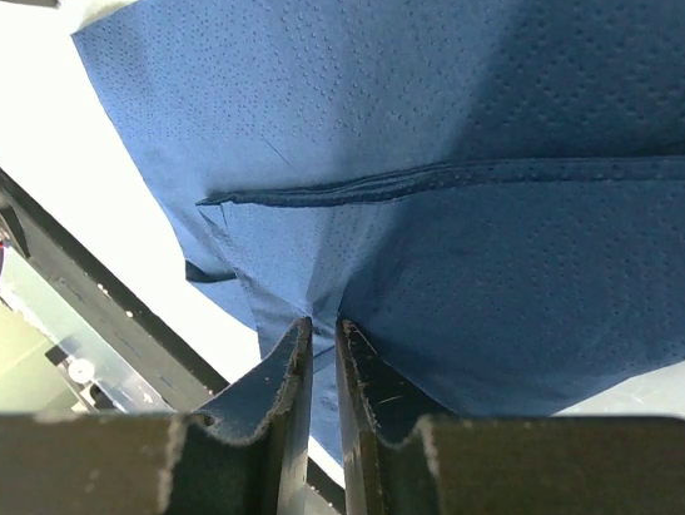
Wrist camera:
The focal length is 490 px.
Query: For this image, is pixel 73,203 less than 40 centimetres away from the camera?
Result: yes
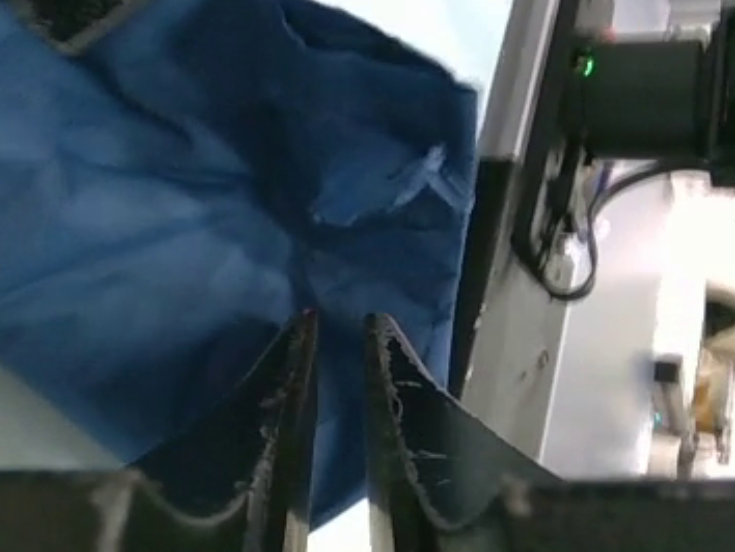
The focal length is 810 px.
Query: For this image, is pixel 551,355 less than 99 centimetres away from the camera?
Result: yes
